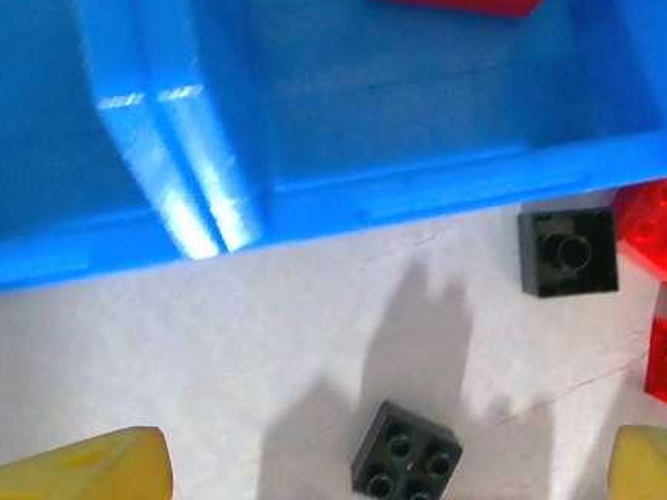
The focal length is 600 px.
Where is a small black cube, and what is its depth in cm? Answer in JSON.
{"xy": [404, 464], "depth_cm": 21.9}
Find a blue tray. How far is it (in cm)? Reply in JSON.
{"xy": [159, 74], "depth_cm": 11.9}
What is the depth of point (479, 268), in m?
0.241
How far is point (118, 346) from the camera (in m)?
0.229
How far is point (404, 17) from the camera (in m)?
0.234
